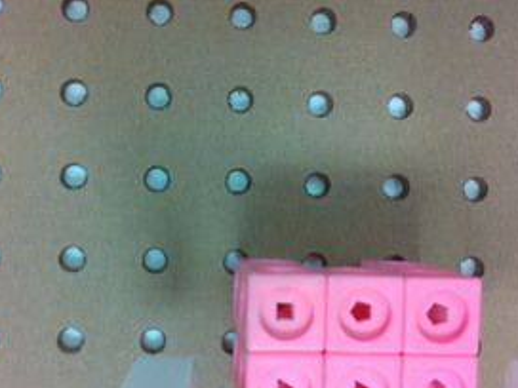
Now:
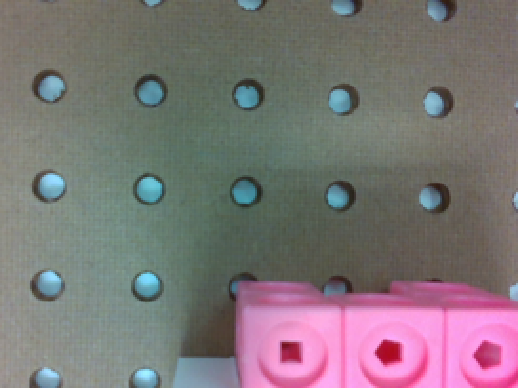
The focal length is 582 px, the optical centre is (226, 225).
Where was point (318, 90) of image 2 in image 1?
[299, 96]
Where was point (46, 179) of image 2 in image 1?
[71, 170]
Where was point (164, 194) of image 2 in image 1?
[169, 184]
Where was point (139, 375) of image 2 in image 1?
[148, 335]
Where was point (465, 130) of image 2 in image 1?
[423, 130]
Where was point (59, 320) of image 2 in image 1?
[82, 288]
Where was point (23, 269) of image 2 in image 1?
[52, 245]
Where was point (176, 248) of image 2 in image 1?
[179, 228]
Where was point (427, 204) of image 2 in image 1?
[390, 192]
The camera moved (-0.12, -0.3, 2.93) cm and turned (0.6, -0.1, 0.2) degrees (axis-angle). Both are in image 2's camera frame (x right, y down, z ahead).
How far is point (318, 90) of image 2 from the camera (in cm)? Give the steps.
Same point in image 1: (299, 96)
Lens distortion: small
Corrected for the turn = (299, 96) rotated by (-0.6, 0.1, -0.2) degrees = (299, 102)
Parallax in x = 299 − 318 = -19 px
Pixels from centre = 299 − 226 = 73 px
Depth = (focal length × move right − pixels from centre × move ahead) ÷ parallax = (582 × (-0.12) − 73 × 2.93) ÷ (-19) = (-69.84 − 213.89) ÷ (-19) = -283.73 ÷ (-19) = 14.9 cm
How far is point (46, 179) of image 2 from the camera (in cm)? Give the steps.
Same point in image 1: (71, 170)
Lens distortion: small
Corrected for the turn = (71, 170) rotated by (-0.6, 0.1, -0.2) degrees = (72, 177)
Parallax in x = 72 − 46 = 26 px
Pixels from centre = 72 − 226 = -154 px
Depth = (focal length × move right − pixels from centre × move ahead) ÷ parallax = (582 × (-0.12) − (-154) × 2.93) ÷ 26 = (-69.84 − (-451.22)) ÷ 26 = 381.38 ÷ 26 = 14.7 cm
